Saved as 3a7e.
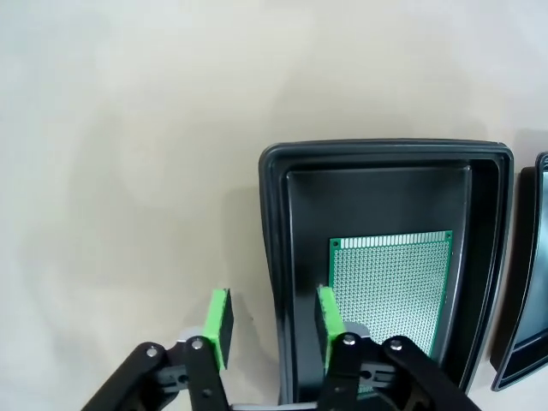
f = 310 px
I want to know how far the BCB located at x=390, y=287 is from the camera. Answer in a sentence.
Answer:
The distance from the camera to the BCB located at x=390, y=287 is 17.6 cm.
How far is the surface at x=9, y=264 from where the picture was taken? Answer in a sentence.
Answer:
The distance between the lens and the surface at x=9, y=264 is 15.9 cm.
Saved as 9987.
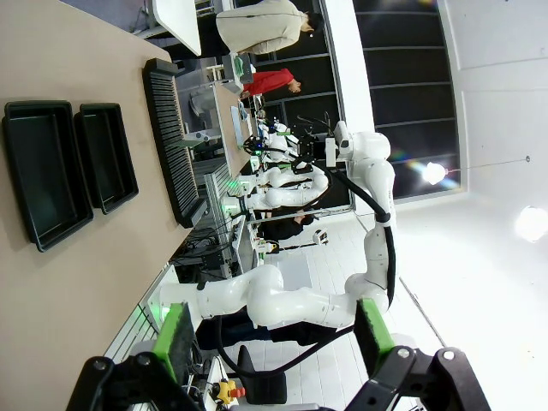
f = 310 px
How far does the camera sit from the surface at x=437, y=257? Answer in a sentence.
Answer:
The range from the camera to the surface at x=437, y=257 is 406.5 cm.
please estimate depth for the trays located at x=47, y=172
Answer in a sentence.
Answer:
From where the picture was taken, the trays located at x=47, y=172 are about 35.6 cm away.
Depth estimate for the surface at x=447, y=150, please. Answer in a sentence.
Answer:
The z-distance from the camera to the surface at x=447, y=150 is 560.1 cm.
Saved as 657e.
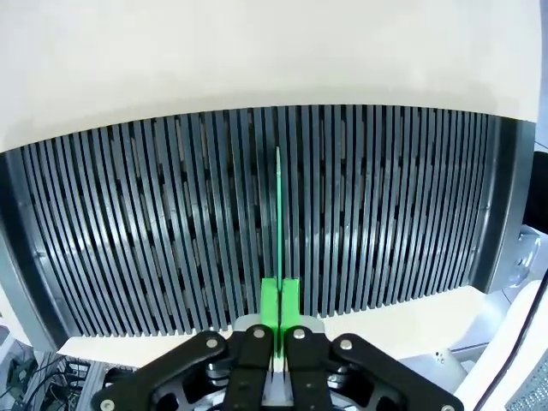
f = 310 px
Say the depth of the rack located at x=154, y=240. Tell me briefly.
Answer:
The rack located at x=154, y=240 sits 21.2 cm from the camera.
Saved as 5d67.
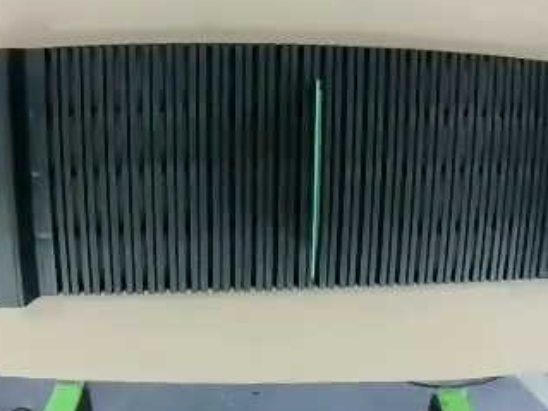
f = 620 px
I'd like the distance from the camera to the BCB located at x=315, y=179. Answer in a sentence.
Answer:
The estimated depth of the BCB located at x=315, y=179 from the camera is 43.9 cm.
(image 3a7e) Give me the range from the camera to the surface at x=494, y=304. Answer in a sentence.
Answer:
Seen from the camera, the surface at x=494, y=304 lies at a depth of 15.1 cm.
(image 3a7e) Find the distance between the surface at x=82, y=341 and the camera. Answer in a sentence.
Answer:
The distance between the lens and the surface at x=82, y=341 is 17.2 cm.
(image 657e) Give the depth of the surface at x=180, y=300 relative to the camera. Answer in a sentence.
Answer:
From where the picture was taken, the surface at x=180, y=300 is about 23.4 cm away.
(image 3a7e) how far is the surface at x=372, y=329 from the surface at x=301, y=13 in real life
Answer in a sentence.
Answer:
The surface at x=372, y=329 lies at a distance from the surface at x=301, y=13 of about 19.3 cm.
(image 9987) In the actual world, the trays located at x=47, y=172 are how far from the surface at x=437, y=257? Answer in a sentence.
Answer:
The actual distance between the trays located at x=47, y=172 and the surface at x=437, y=257 is close to 464.8 cm.
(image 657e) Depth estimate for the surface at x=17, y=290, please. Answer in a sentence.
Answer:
The z-distance from the camera to the surface at x=17, y=290 is 18.3 cm.
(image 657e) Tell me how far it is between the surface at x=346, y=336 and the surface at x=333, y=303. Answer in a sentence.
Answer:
The straight-line distance between the surface at x=346, y=336 and the surface at x=333, y=303 is 16.1 cm.
